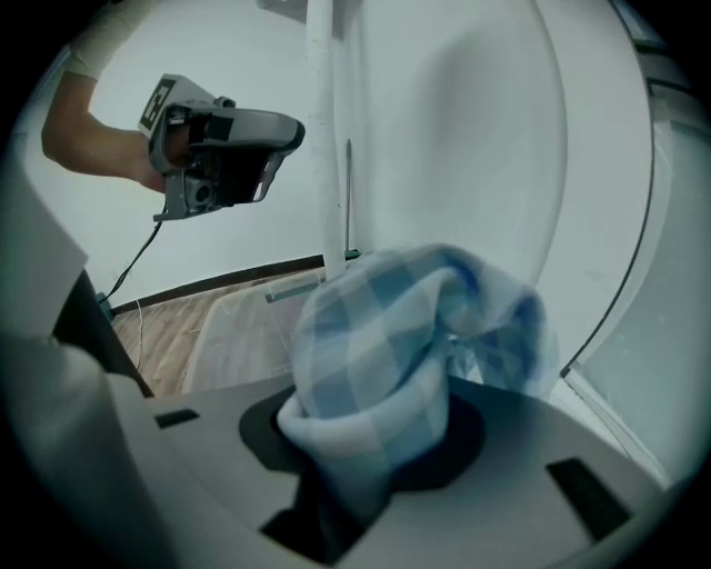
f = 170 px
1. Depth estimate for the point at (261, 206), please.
0.834 metres
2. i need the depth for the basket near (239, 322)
0.390 metres
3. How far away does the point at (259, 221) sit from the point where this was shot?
0.872 metres
